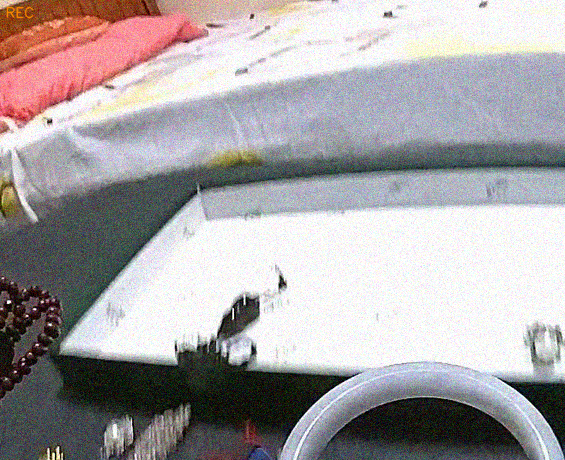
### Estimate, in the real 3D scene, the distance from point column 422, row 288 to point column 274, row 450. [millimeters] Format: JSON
{"result_mm": 131}

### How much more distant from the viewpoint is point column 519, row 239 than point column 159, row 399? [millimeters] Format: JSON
{"result_mm": 43}

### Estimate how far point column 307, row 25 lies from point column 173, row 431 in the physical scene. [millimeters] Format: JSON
{"result_mm": 1131}

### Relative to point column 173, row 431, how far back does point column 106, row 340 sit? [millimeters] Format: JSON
{"result_mm": 99}

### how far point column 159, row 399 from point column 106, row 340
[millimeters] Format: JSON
{"result_mm": 94}

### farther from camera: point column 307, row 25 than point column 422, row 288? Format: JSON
{"result": true}

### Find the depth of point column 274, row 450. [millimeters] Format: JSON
{"result_mm": 227}

